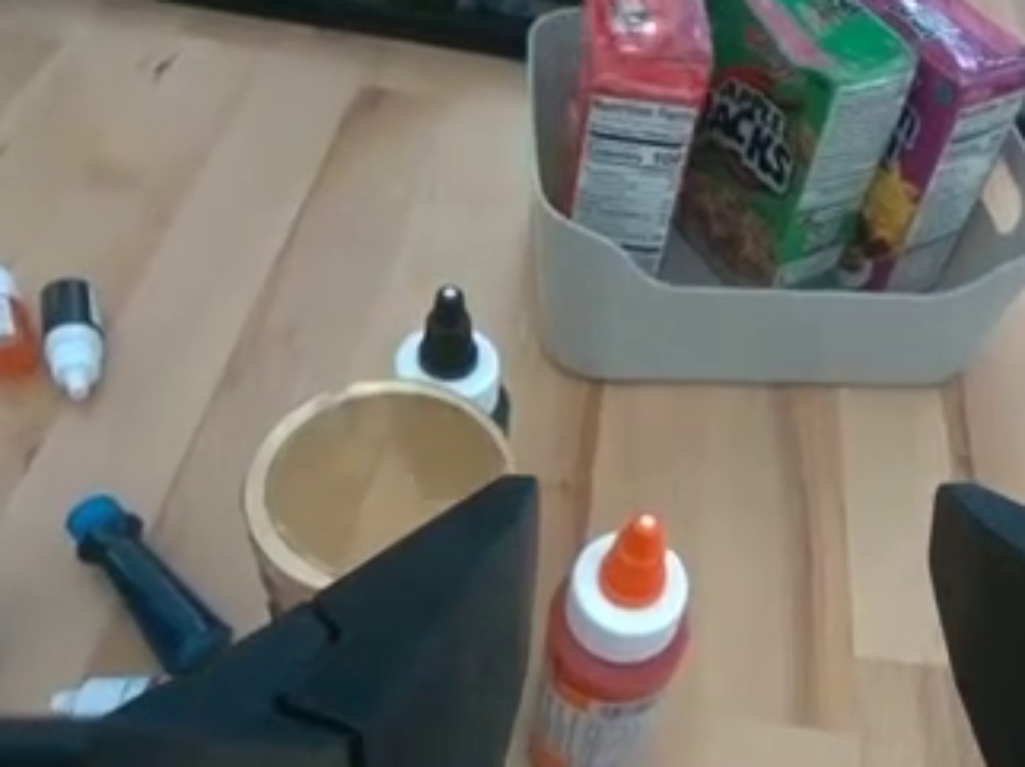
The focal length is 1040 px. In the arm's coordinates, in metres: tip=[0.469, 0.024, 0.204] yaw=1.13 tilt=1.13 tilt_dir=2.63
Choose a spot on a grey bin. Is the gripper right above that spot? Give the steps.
Grey bin: pixel (771, 310)
Going straight down, the gripper lands: below the image
Error right in the image: about 0.055 m
Error up in the image: about 0.209 m
Image right, in the arm's axes = (cos(yaw), sin(yaw)) = (cos(1.13), sin(1.13)) = (0.427, 0.904)
Image up, in the arm's axes = (-sin(yaw), cos(yaw)) = (-0.904, 0.427)
Move = error right * image right + error up * image up = 0.055 * (0.427, 0.904) + 0.209 * (-0.904, 0.427) = (-0.165, 0.139) m
Goal = tip + move = (0.469, 0.024) + (-0.165, 0.139) = (0.304, 0.163) m
Distance to move = sqrt((-0.165)^2 + 0.139^2) = 0.216 m
Lined up (within 0.02 m)? 0.216 >= 0.02, so no
